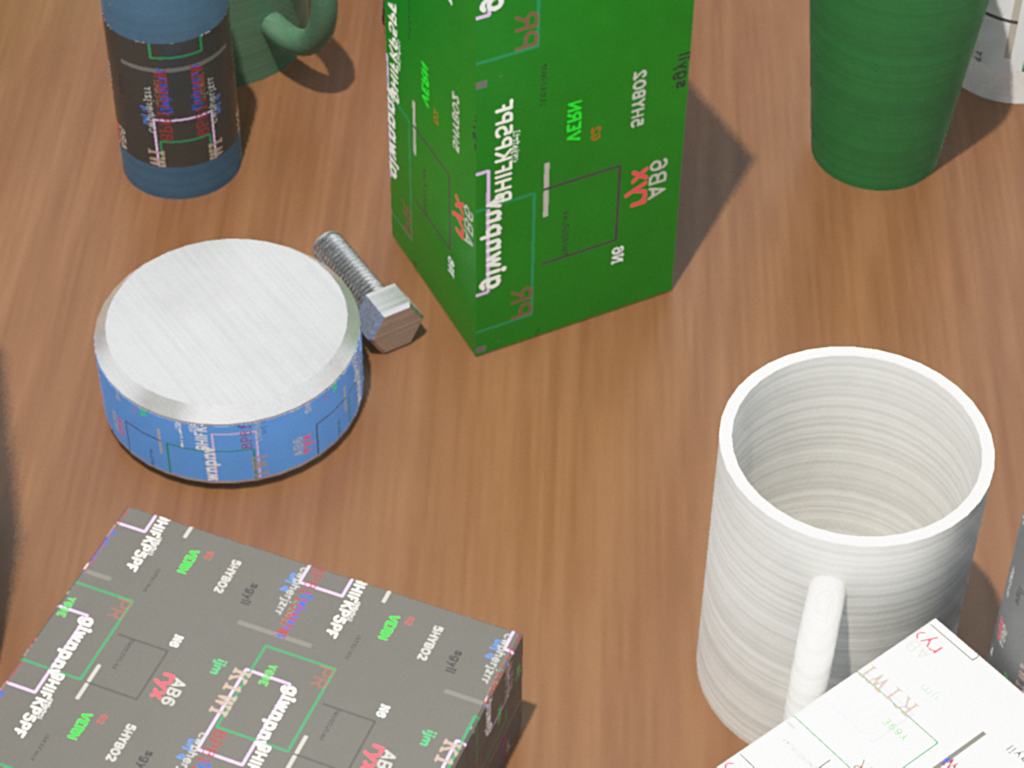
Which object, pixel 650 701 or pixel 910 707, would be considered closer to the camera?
pixel 910 707

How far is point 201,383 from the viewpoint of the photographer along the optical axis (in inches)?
29.56

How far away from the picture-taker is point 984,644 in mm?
726

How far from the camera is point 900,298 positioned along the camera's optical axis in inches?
32.78

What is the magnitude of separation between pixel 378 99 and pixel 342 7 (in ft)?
0.195

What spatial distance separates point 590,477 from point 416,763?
15.8 centimetres

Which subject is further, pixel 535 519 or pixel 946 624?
pixel 535 519

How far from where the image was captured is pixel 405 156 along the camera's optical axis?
31.92 inches

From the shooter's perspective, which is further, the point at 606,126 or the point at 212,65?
the point at 212,65

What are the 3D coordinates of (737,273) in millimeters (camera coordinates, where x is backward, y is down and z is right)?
(-841, -38, 79)

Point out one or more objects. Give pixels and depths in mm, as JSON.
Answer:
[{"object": "bolt", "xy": [371, 297], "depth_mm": 803}, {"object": "mug", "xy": [841, 477], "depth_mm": 710}]

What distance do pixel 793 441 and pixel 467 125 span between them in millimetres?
144

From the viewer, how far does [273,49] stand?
0.909 m

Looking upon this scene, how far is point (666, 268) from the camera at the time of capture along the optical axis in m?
0.825

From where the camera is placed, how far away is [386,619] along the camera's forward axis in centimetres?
67.5

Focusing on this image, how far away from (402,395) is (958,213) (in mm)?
217

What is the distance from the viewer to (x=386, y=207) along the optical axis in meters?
0.863

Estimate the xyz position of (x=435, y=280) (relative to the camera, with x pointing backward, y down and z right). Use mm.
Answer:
(-823, -35, -26)
